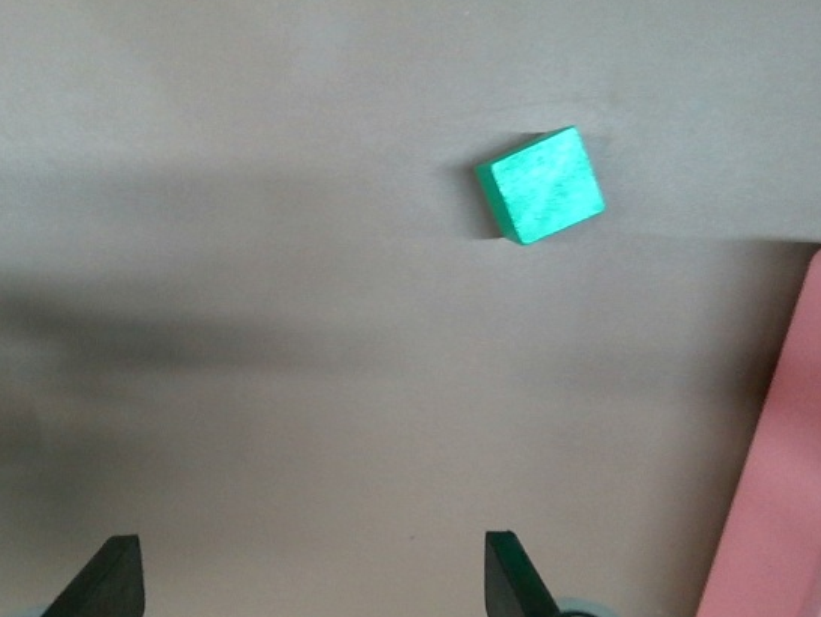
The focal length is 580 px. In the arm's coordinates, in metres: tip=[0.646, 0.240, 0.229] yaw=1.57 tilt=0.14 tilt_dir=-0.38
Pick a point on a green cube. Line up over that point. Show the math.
Green cube: at (540, 187)
Spot straight below the gripper: (350, 335)
Offset right in the picture ≈ 0.105 m
Offset up in the picture ≈ 0.095 m
Picture right, in the arm's axes = (cos(yaw), sin(yaw)) = (cos(1.57), sin(1.57)) = (0.001, 1.000)
Picture up, in the arm's axes = (-sin(yaw), cos(yaw)) = (-1.000, 0.001)
Move = offset right × picture right + offset up × picture up = 0.105 × (0.001, 1.000) + 0.095 × (-1.000, 0.001) = (-0.095, 0.105) m
New position = tip + move = (0.646, 0.240) + (-0.095, 0.105) = (0.551, 0.345) m
Distance to move = √((-0.095)² + 0.105²) = 0.142 m
Lined up to begin with (within 0.02 m)? 0.142 ≥ 0.02, so no
